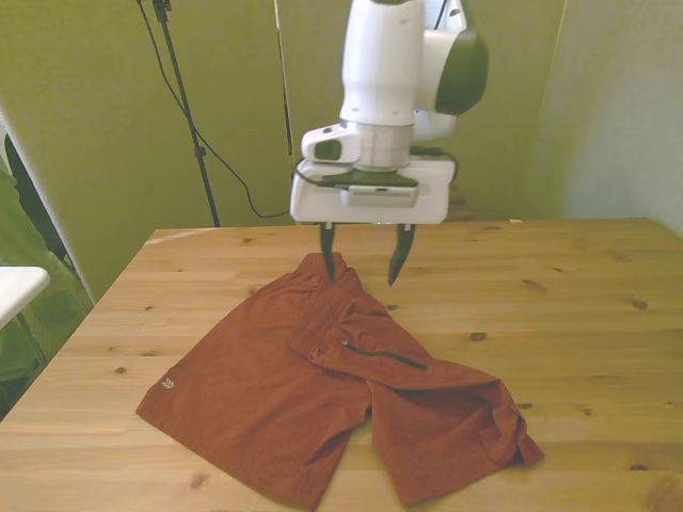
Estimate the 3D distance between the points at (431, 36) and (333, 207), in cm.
23.1
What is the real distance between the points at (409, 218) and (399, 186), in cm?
4.5
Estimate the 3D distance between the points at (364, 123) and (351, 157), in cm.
4.0
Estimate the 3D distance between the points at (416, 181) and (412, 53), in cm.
14.5
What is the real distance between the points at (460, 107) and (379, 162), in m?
0.143
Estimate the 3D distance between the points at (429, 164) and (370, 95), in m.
0.112
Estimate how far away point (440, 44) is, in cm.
48.6
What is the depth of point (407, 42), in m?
0.417
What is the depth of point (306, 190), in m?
0.503
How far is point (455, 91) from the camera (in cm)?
50.0
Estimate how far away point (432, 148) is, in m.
0.503
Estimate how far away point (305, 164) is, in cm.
48.3
